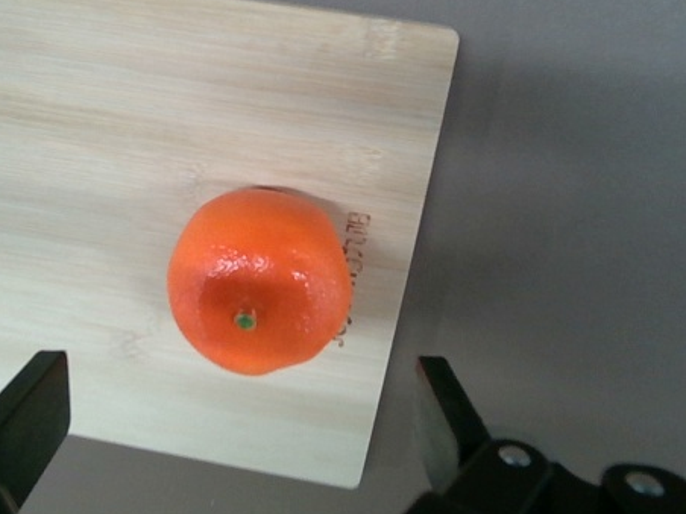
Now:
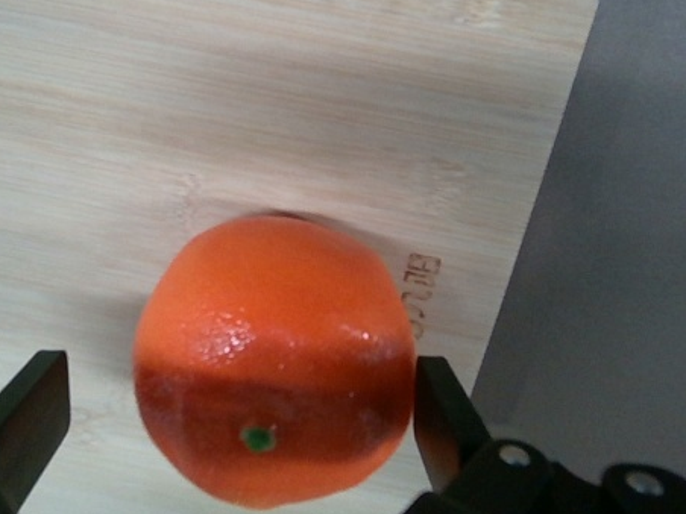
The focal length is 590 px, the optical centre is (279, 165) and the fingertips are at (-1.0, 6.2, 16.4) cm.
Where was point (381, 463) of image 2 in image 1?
[327, 341]
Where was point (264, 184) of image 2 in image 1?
[247, 168]
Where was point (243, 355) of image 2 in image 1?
[229, 272]
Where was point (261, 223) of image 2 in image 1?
[243, 193]
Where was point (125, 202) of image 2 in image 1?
[154, 184]
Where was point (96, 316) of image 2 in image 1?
[137, 264]
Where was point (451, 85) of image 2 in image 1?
[367, 97]
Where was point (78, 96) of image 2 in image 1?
[121, 114]
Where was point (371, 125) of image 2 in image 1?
[315, 126]
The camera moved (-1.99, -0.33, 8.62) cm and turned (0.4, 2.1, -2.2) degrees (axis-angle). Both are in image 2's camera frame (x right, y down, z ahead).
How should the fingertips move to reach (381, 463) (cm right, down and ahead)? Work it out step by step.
In image 1: (327, 341)
Lens distortion: small
Without the rotation = (327, 341) rotated by (-0.4, -2.1, 2.2) degrees = (299, 346)
Shift in y = 346 - 463 = -117 px
Pixels from centre = 346 - 165 = 181 px
Depth = (focal length * move down - pixels from centre * move ahead) / shift = (590 * (-0.33) - 181 * 8.62) / (-117) = (-194.7 - 1560.22) / (-117) = -1754.92 / (-117) = 15.0 cm
Right of the camera = (x - centre x) * depth / focal length = (381 - 279) * 15.0 / 590 = 2.6 cm
Down from the camera = (y - centre y) * depth / focal length = (463 - 165) * 15.0 / 590 = 7.6 cm
From the fingertips = (right, down, depth) - fingertips = (2.6, 7.6, 15.0) - (-1.0, 6.2, 16.4) = (3.6, 1.4, -1.4) cm
Is that point where the fingertips would close? maybe
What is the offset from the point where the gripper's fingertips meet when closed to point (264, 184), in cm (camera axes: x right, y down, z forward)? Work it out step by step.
In image 1: (247, 168)
Lens distortion: small
Without the rotation = (247, 168) rotated by (-0.4, -2.1, 2.2) degrees = (225, 170)
Shift in x = 225 - 264 = -39 px
Pixels from centre = 225 - 279 = -54 px
Depth = (focal length * move right - pixels from centre * move ahead) / shift = (590 * (-1.99) - (-54) * 8.62) / (-39) = (-1174.1 - (-465.48)) / (-39) = -708.62 / (-39) = 18.2 cm
Right of the camera = (x - centre x) * depth / focal length = (264 - 279) * 18.2 / 590 = -0.5 cm
Down from the camera = (y - centre y) * depth / focal length = (184 - 165) * 18.2 / 590 = 0.6 cm
From the fingertips = (right, down, depth) - fingertips = (-0.5, 0.6, 18.2) - (-1.0, 6.2, 16.4) = (0.5, -5.6, 1.8) cm
Is that point where the fingertips would close? no
